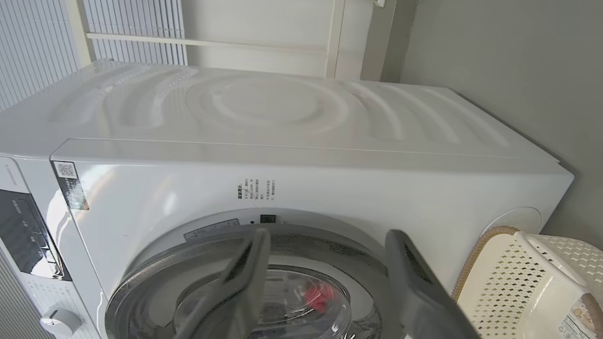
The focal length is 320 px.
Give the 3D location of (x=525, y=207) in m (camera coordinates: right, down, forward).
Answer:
(0.337, 0.058, 0.462)

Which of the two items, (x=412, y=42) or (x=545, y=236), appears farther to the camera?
(x=412, y=42)

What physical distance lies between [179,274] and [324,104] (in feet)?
1.176

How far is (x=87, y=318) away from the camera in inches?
19.59

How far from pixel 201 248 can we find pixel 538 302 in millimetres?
553

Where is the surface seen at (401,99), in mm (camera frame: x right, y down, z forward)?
(201, -141, 647)

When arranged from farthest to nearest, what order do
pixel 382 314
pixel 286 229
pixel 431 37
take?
pixel 431 37, pixel 382 314, pixel 286 229

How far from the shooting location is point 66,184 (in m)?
0.374

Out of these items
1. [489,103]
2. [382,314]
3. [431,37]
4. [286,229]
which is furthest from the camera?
[431,37]

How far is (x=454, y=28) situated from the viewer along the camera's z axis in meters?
0.793

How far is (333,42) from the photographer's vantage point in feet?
3.523

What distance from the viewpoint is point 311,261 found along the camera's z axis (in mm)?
410

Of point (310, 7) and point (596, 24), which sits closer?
point (596, 24)

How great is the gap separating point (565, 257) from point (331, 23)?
3.041ft

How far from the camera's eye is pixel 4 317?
4.929ft

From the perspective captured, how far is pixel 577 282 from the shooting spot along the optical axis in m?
0.318

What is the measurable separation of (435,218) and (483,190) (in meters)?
0.075

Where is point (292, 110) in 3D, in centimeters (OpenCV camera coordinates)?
(-1.6, -9.6, 53.6)

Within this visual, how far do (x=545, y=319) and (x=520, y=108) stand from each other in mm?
370

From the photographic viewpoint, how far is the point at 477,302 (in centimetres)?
53.0

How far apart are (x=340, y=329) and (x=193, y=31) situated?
96.5 cm

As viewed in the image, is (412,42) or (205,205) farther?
(412,42)

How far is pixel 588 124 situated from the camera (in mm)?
443
